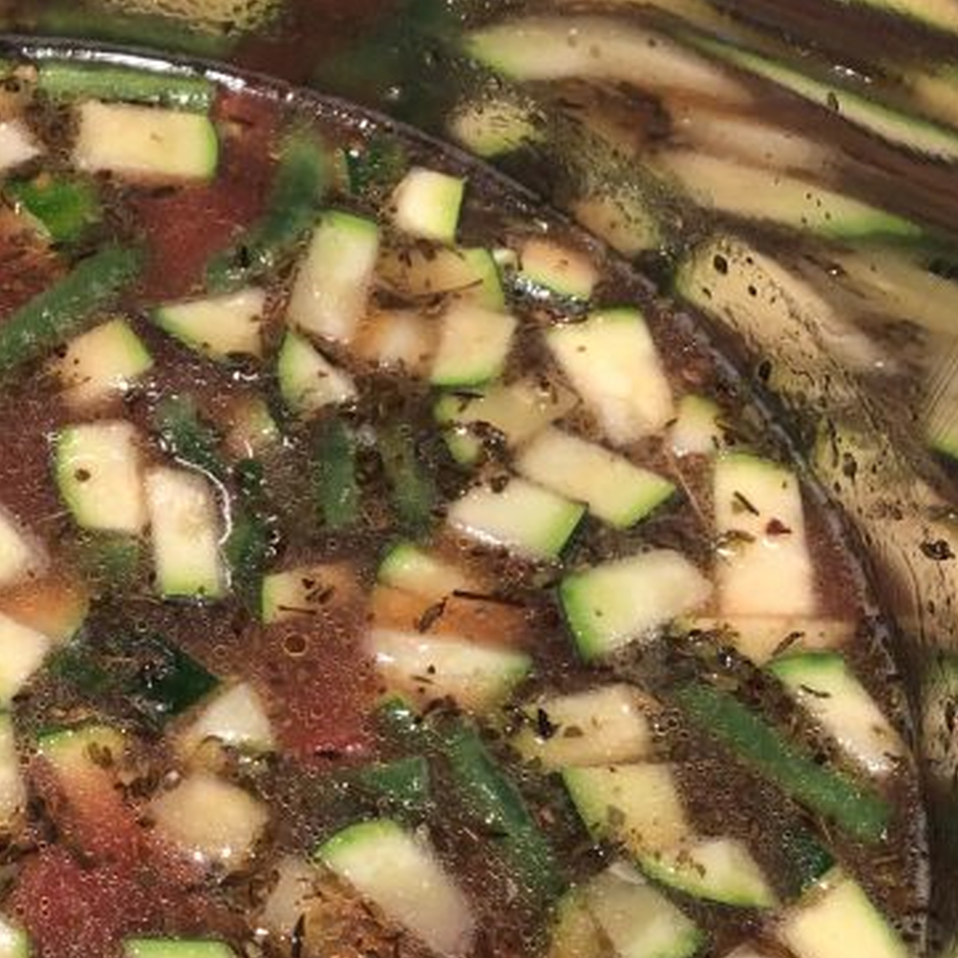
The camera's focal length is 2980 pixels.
camera to the diced zucchini at (760, 550) distance pls
[inches] A rough figure will do. Tell me briefly.
Around 18in.
